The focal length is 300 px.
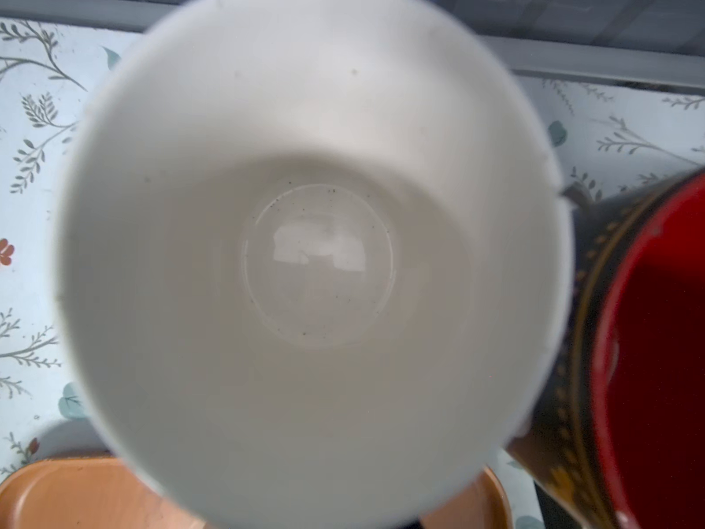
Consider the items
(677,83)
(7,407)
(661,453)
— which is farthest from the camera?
(677,83)

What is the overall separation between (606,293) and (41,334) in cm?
25.7

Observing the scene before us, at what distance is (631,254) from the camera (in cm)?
6.7

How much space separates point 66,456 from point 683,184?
0.26m

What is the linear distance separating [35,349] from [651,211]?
273 millimetres

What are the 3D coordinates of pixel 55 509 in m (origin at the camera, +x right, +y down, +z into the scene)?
(-0.162, 0.125, 0.152)

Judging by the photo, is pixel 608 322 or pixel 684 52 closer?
pixel 608 322

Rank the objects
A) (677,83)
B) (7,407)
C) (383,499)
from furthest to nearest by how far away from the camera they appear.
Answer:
(677,83) > (7,407) > (383,499)

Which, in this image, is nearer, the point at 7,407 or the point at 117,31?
the point at 7,407

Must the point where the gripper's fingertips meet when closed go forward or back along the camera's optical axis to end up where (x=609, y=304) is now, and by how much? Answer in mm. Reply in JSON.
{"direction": "back", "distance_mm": 30}

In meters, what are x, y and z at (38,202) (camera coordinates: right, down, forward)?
(-0.194, -0.036, 0.168)

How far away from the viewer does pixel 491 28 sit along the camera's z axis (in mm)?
208

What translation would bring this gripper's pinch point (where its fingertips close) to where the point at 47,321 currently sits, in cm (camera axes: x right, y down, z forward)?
(-17.3, -1.7, 6.8)

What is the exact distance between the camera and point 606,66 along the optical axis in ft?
0.70

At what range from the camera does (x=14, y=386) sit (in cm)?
15.9

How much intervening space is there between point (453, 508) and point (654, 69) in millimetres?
290

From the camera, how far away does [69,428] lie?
159 millimetres

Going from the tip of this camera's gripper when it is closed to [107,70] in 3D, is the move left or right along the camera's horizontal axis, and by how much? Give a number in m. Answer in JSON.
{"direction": "left", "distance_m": 0.150}

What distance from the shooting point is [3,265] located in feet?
0.54

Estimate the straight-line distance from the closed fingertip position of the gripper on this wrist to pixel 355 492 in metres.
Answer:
0.03

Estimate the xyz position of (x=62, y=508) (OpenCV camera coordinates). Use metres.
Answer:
(-0.158, 0.124, 0.153)

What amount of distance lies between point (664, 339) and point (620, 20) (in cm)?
18.8

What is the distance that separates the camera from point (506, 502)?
155 millimetres

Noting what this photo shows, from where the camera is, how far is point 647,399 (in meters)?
0.15

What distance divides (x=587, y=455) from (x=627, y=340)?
0.442ft

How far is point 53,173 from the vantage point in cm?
17.0

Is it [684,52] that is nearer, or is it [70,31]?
[70,31]
